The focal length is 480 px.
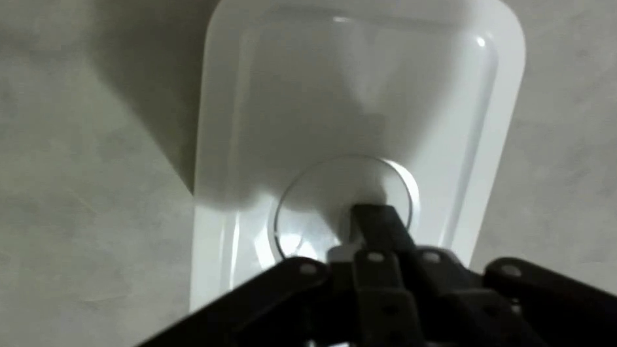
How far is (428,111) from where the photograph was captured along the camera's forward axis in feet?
0.54

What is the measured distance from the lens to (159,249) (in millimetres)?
333

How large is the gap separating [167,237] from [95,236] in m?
0.05

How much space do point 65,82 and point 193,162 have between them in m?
0.09

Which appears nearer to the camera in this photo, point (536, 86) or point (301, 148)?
point (301, 148)

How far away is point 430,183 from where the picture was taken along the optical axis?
173 mm

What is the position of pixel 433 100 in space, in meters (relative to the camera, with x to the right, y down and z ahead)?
(0.042, -0.024, 0.162)

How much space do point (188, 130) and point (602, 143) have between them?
322 mm

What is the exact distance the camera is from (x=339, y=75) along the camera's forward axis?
0.504 ft

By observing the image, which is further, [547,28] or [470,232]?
[547,28]

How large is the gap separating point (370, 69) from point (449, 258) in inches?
2.52

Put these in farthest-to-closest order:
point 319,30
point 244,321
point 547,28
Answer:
point 547,28 > point 319,30 > point 244,321

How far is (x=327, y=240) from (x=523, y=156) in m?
0.26

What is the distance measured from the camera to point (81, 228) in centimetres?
31.5

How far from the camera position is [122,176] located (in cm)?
30.9

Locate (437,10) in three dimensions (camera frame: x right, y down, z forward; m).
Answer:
(0.040, -0.050, 0.151)

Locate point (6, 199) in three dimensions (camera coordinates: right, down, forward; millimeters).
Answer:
(-191, 17, 298)

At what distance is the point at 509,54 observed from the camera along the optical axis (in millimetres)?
159

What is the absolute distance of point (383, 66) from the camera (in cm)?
15.5

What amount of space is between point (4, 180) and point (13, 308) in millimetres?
95

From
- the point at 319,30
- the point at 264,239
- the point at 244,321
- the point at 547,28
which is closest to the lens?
the point at 244,321

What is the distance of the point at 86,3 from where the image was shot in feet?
0.89
